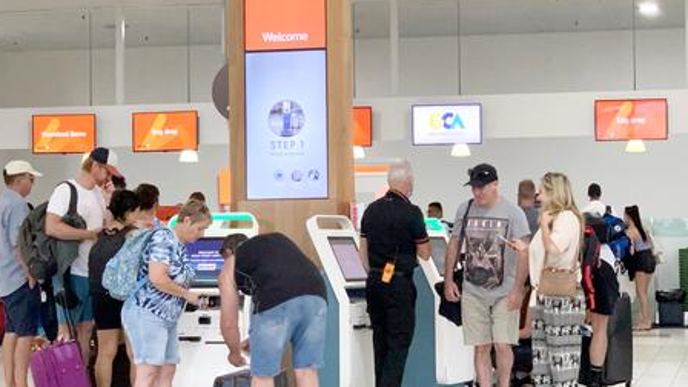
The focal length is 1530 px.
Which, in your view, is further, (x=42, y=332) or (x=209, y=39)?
(x=209, y=39)

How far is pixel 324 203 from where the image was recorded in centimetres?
990

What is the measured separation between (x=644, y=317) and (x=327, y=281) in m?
9.23

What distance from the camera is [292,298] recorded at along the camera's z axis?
7261 millimetres

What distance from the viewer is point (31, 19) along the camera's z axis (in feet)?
67.4

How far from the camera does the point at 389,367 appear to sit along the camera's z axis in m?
8.93

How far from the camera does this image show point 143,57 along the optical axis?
23.8 meters

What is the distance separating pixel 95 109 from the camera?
19.0 metres

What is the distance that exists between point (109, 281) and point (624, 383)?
443 cm

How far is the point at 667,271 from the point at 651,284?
0.59 m

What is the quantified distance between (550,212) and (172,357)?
2298mm

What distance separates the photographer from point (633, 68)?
22129 mm

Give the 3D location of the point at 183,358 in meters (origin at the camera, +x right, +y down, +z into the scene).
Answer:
(-0.87, 0.90, 8.32)

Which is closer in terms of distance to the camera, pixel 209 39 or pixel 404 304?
pixel 404 304

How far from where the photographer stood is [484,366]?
8.99 m

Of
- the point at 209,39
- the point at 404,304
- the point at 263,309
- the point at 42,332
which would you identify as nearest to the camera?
the point at 263,309

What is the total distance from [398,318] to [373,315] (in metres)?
0.18

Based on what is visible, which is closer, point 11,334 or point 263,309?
point 263,309

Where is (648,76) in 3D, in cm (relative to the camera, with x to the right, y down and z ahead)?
(438, -169, 2207)

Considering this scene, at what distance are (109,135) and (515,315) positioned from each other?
1087cm

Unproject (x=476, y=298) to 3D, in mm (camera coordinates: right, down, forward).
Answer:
(774, 613, 8946)

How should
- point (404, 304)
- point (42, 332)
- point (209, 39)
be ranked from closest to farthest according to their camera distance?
1. point (404, 304)
2. point (42, 332)
3. point (209, 39)

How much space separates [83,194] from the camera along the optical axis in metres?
9.51
